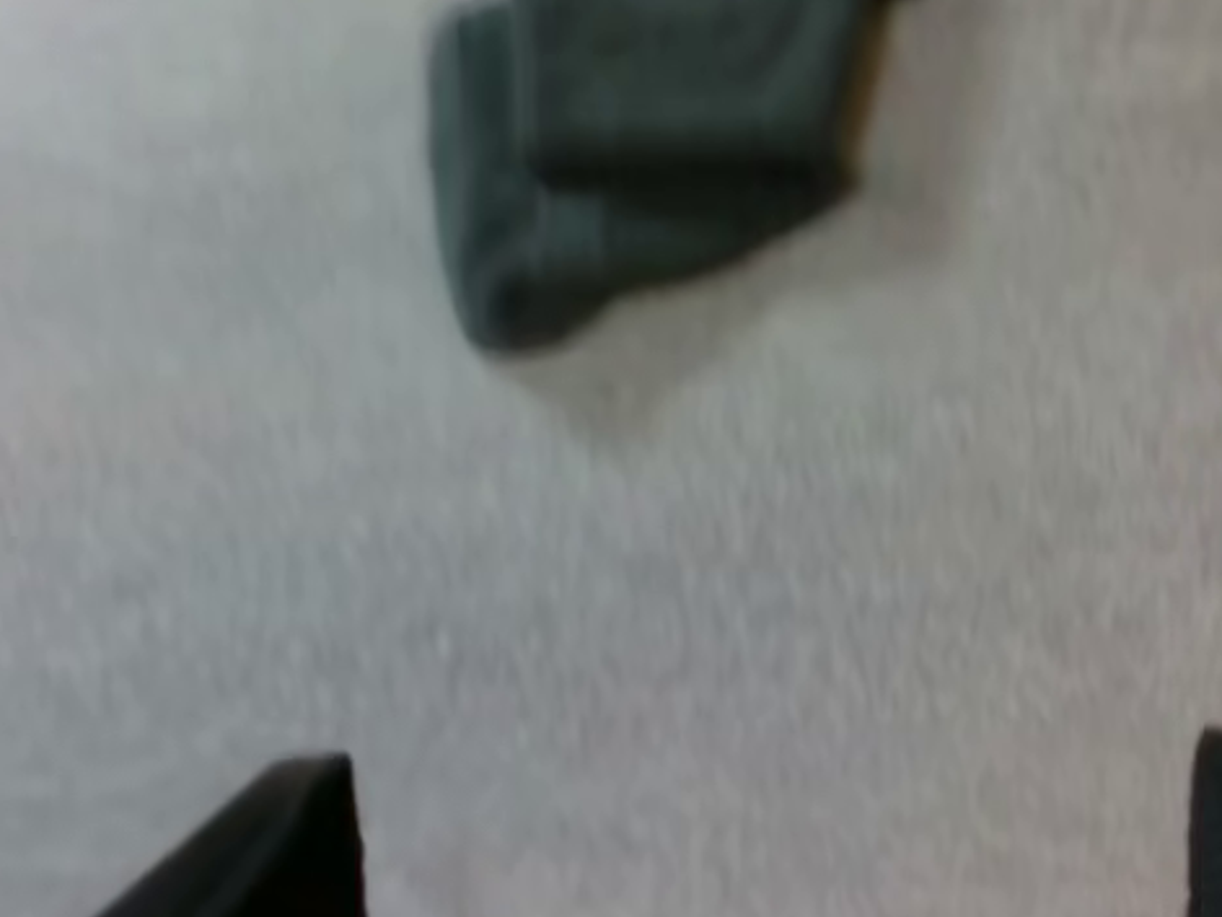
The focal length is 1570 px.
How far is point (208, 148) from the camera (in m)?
0.60
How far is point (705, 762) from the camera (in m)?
0.43
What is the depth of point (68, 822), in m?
0.46
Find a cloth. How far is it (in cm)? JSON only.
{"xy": [640, 117], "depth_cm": 53.2}
